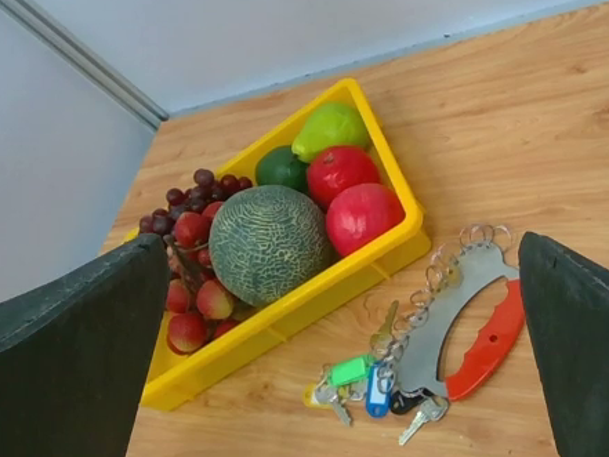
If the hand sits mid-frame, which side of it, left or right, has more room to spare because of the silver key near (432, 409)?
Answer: left
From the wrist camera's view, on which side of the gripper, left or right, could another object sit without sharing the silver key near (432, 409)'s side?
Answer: left
